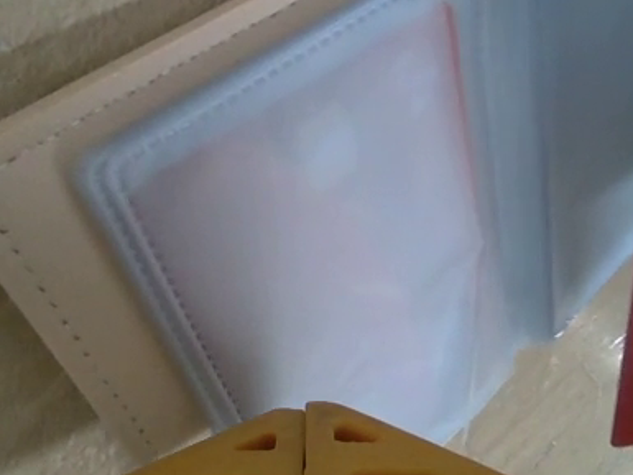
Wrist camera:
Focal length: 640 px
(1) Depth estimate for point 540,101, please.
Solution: 4.7 in
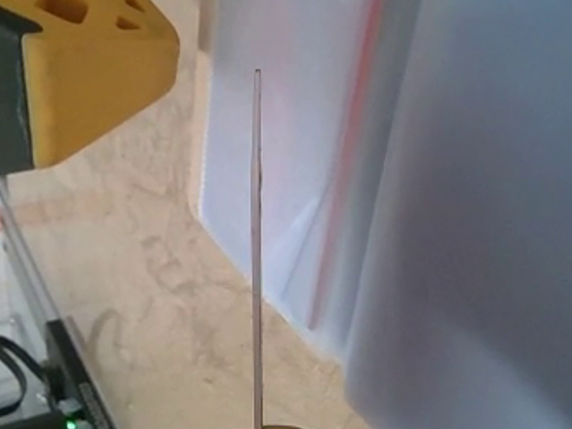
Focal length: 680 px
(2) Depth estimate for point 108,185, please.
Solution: 11.8 in
